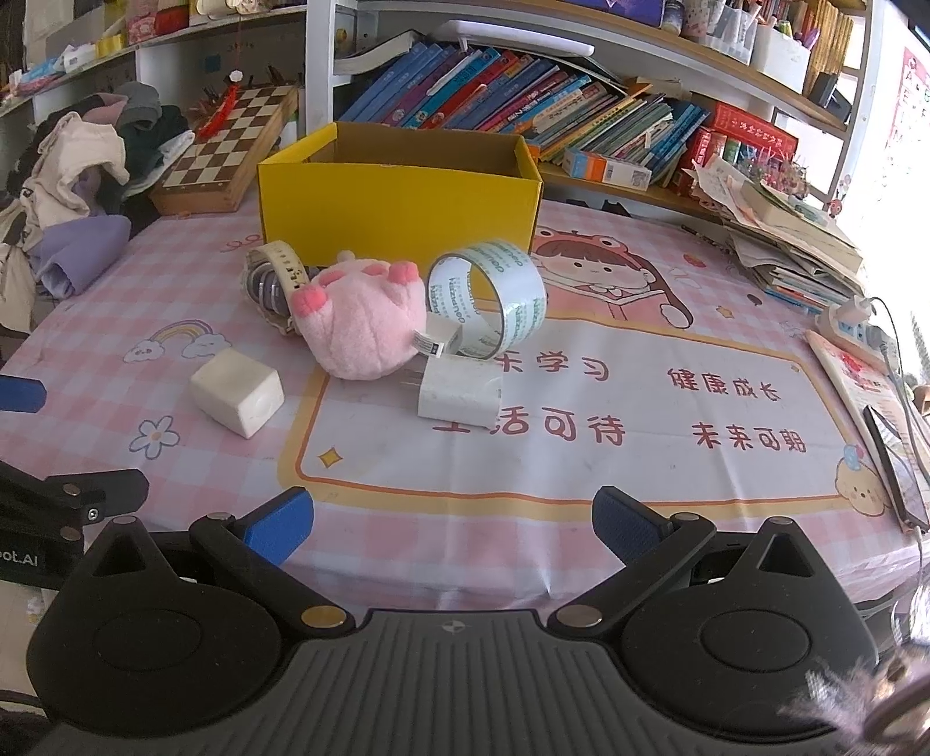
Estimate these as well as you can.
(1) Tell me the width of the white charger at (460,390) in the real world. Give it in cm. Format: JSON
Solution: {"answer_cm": 5.0}
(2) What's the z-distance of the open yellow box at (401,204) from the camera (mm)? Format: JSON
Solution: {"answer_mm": 325}
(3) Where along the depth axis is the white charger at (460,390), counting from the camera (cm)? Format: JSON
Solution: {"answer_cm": 26.6}
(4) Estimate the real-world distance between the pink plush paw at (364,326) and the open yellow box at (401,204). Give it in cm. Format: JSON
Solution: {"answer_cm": 13.2}
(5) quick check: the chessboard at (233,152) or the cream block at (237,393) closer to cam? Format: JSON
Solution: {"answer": "cream block"}
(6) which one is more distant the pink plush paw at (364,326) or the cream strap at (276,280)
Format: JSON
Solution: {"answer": "cream strap"}
